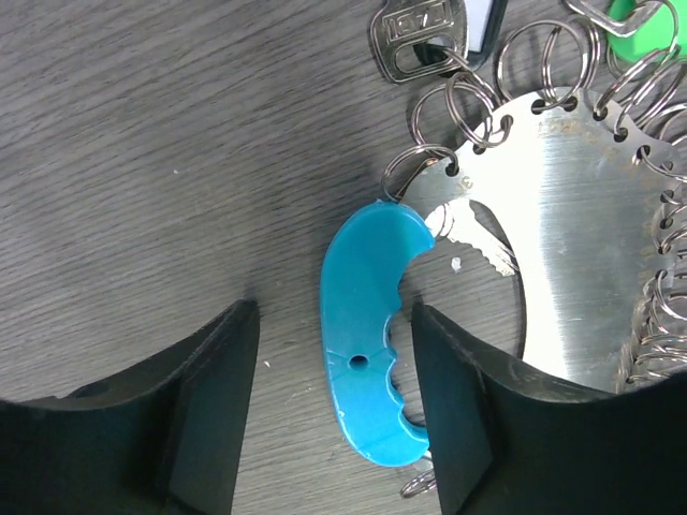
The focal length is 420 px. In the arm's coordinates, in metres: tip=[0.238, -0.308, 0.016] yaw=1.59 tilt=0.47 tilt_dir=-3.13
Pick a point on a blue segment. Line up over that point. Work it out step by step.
Blue segment: pixel (370, 252)
Spot straight below the gripper: (334, 311)
Error right in the picture ≈ 0.010 m
Error up in the picture ≈ 0.026 m
Picture right, in the arm's axes = (cos(yaw), sin(yaw)) = (cos(1.59), sin(1.59)) = (-0.019, 1.000)
Picture up, in the arm's axes = (-sin(yaw), cos(yaw)) = (-1.000, -0.019)
Move = error right × picture right + error up × picture up = 0.010 × (-0.019, 1.000) + 0.026 × (-1.000, -0.019) = (-0.026, 0.010) m
Goal = tip + move = (0.238, -0.308) + (-0.026, 0.010) = (0.212, -0.298) m
Distance to move = √((-0.026)² + 0.010²) = 0.028 m
Lined up to begin with (within 0.02 m)? 0.028 ≥ 0.02, so no
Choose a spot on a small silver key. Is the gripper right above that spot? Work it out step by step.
Small silver key: pixel (452, 222)
Spot straight below the gripper: (334, 311)
Error right in the picture ≈ 0.038 m
Error up in the picture ≈ 0.033 m
Picture right, in the arm's axes = (cos(yaw), sin(yaw)) = (cos(1.59), sin(1.59)) = (-0.019, 1.000)
Picture up, in the arm's axes = (-sin(yaw), cos(yaw)) = (-1.000, -0.019)
Move = error right × picture right + error up × picture up = 0.038 × (-0.019, 1.000) + 0.033 × (-1.000, -0.019) = (-0.034, 0.037) m
Goal = tip + move = (0.238, -0.308) + (-0.034, 0.037) = (0.204, -0.271) m
Distance to move = √((-0.034)² + 0.037²) = 0.050 m
Lined up (within 0.02 m)? 0.050 ≥ 0.02, so no
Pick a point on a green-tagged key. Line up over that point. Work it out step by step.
Green-tagged key: pixel (655, 37)
Spot straight below the gripper: (334, 311)
Error right in the picture ≈ 0.086 m
Error up in the picture ≈ 0.087 m
Picture right, in the arm's axes = (cos(yaw), sin(yaw)) = (cos(1.59), sin(1.59)) = (-0.019, 1.000)
Picture up, in the arm's axes = (-sin(yaw), cos(yaw)) = (-1.000, -0.019)
Move = error right × picture right + error up × picture up = 0.086 × (-0.019, 1.000) + 0.087 × (-1.000, -0.019) = (-0.089, 0.084) m
Goal = tip + move = (0.238, -0.308) + (-0.089, 0.084) = (0.149, -0.224) m
Distance to move = √((-0.089)² + 0.084²) = 0.122 m
Lined up to begin with (within 0.02 m)? 0.122 ≥ 0.02, so no
